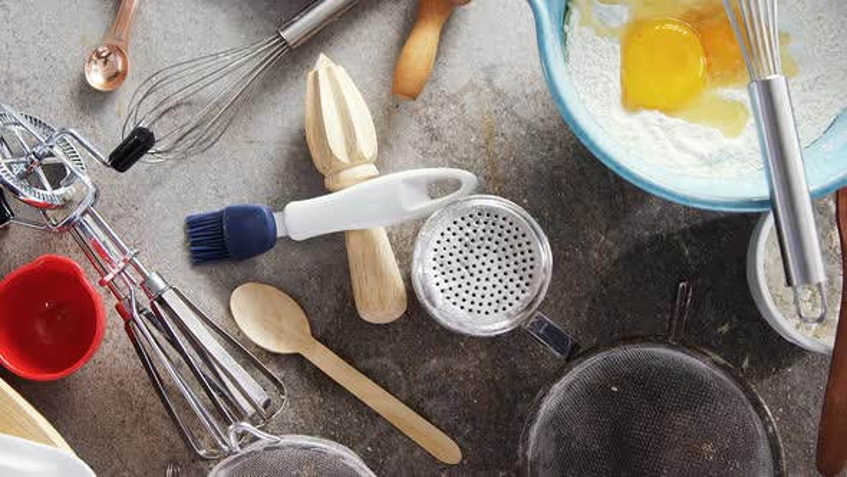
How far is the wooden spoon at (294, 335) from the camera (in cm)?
87.2
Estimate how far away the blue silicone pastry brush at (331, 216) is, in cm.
82.5
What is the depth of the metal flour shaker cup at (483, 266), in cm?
85.3
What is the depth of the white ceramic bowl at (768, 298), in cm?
85.0
